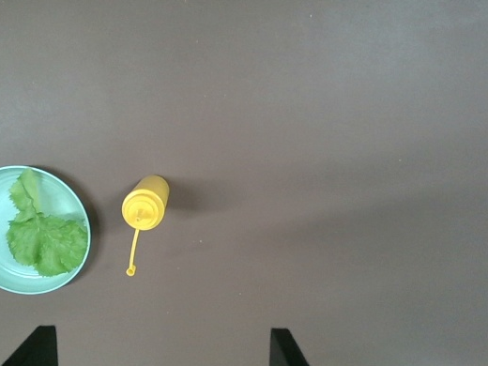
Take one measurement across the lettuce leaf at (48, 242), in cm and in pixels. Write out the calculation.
Actual size: about 13.1 cm
Edge pixels: (13, 203), (72, 268)
Size in pixels = sqrt((72 - 13)^2 + (268 - 203)^2) = 88 px
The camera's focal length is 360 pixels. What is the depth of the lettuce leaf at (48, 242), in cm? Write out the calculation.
Depth = focal length * actual size / size in pixels = 360 * 13.1 / 88 = 53.6 cm
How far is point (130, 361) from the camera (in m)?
0.61
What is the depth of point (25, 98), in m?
0.52
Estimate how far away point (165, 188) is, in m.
0.50
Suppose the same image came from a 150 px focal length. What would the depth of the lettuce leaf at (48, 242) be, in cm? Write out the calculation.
Depth = focal length * actual size / size in pixels = 150 * 13.1 / 88 = 22.3 cm
